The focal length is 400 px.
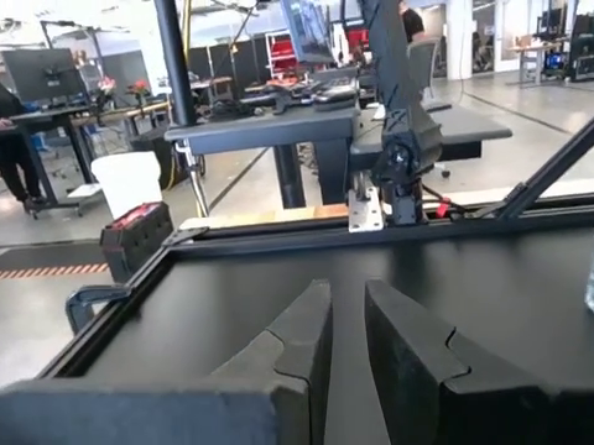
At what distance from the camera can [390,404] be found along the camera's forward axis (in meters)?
0.08

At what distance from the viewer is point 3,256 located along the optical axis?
10.183 ft

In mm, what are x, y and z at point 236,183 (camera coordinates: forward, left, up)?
(4008, 590, 385)

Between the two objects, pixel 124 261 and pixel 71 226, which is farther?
pixel 71 226

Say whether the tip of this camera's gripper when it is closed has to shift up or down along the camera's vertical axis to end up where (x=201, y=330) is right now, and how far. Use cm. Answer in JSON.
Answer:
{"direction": "down", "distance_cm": 9.9}

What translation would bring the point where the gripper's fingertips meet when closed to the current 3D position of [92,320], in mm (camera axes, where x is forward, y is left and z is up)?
(359, 250, -93)

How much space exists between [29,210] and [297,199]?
9.875 ft

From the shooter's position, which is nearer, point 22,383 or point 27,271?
point 22,383

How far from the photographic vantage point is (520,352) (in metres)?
0.34

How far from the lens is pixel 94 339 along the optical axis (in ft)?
1.45

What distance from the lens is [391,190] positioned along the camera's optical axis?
562 mm

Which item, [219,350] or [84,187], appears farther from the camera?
[84,187]

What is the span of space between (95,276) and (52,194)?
1.77 m

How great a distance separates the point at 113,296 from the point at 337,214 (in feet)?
1.24

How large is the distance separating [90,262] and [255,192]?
1472mm

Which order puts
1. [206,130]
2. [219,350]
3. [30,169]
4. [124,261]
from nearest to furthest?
[219,350], [206,130], [124,261], [30,169]

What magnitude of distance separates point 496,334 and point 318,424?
355mm

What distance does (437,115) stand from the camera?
1108 mm

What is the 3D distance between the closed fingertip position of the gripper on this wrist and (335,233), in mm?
491

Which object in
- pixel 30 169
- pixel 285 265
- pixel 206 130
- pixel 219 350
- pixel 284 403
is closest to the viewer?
pixel 284 403

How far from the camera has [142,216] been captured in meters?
2.34

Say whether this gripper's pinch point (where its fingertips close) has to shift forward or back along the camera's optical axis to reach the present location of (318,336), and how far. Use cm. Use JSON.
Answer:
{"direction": "back", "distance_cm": 3.8}

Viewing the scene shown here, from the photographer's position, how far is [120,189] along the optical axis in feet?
9.55

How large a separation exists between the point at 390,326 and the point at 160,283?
52.9 cm

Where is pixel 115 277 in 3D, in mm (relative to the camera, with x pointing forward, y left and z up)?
(2234, 994, -303)

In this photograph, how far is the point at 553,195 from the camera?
0.61 meters

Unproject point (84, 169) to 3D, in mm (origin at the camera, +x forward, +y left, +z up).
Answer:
(4236, 2199, 545)
